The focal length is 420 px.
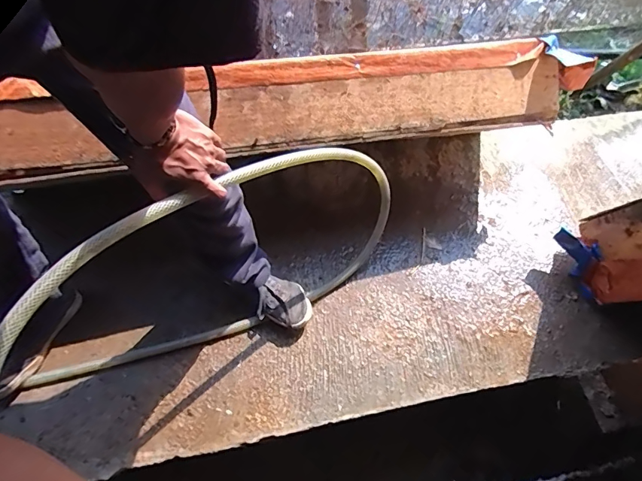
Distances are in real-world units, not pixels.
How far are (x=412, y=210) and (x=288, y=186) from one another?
339 mm

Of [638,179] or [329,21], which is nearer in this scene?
[638,179]

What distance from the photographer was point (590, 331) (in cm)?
95.1

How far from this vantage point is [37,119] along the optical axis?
777 mm

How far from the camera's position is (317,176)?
118.4 centimetres

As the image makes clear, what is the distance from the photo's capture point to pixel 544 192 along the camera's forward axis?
3.728 ft

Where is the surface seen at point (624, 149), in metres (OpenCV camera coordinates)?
(0.917, -0.275, 1.205)

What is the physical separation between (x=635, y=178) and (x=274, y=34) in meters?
1.643

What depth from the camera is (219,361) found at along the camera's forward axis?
0.960 meters

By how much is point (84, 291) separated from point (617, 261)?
1210mm

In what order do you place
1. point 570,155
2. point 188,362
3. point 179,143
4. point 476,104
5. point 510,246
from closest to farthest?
point 179,143
point 476,104
point 188,362
point 510,246
point 570,155

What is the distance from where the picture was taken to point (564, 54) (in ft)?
2.823

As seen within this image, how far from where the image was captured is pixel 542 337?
970 millimetres

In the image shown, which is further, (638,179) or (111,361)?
(638,179)

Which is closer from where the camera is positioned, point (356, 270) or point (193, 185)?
point (193, 185)

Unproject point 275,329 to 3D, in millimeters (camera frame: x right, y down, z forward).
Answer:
(-103, 207, 985)

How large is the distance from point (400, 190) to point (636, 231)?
0.554m

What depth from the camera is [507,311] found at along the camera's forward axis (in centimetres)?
98.3

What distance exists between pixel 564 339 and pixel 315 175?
0.759 m

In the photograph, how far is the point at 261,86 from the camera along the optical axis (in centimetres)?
81.7

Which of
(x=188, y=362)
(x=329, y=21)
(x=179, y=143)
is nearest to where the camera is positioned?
(x=179, y=143)

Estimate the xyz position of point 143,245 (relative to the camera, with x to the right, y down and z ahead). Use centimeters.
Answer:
(-42.8, 1.2, 105.3)

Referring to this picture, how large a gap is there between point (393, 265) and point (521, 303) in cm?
32.4
